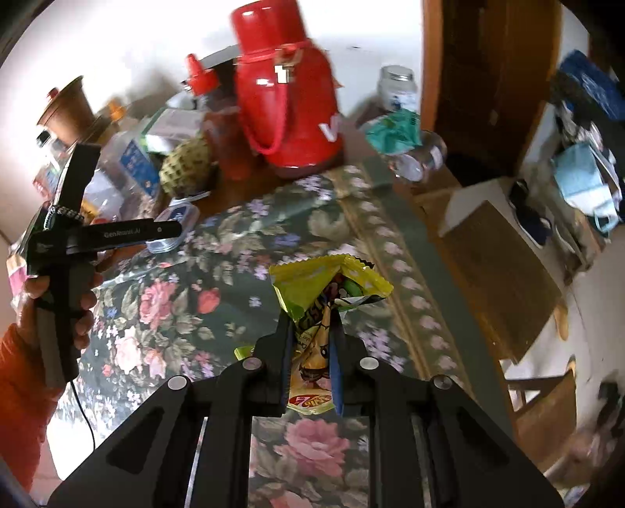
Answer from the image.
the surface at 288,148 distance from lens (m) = 0.236
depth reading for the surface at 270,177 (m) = 0.295
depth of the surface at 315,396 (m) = 0.103
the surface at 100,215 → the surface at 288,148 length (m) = 0.322
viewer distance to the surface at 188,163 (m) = 0.274
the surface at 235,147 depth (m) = 0.271
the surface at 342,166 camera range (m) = 0.260
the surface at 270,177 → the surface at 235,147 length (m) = 0.061
